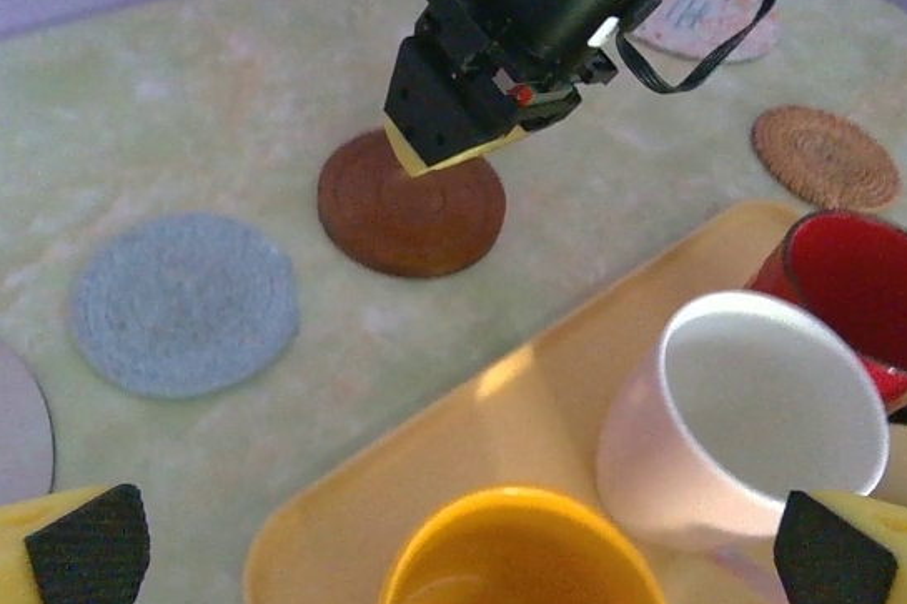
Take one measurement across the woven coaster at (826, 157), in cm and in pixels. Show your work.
Physical size ≈ 10.7 cm
Edges: (757, 117), (891, 200)
Size in the image = √((891 − 757)² + (200 − 117)²) = 158 px
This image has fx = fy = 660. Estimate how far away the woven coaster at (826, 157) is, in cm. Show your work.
Depth = focal length × physical size / size in the image = 660 × 10.7 / 158 = 44.7 cm
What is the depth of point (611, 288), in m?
0.355
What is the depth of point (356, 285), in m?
0.346
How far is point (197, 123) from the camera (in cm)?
39.8
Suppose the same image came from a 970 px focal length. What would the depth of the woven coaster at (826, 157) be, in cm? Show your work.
Depth = focal length × physical size / size in the image = 970 × 10.7 / 158 = 65.7 cm
